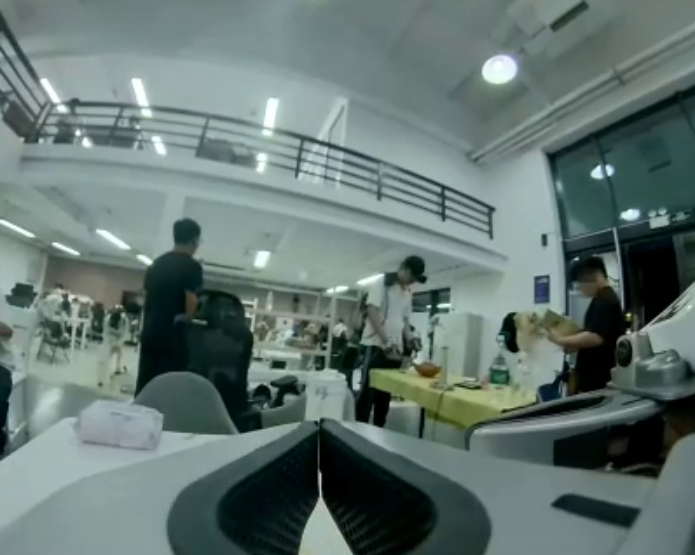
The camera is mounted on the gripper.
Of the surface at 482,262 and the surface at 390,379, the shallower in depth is the surface at 390,379.
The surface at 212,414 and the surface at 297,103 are 594 cm apart.
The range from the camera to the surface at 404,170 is 427 cm.
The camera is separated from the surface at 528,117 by 444 cm.
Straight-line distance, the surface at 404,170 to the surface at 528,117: 305 cm.
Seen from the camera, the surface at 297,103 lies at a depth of 498 cm.
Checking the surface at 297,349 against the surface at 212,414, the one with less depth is the surface at 212,414.
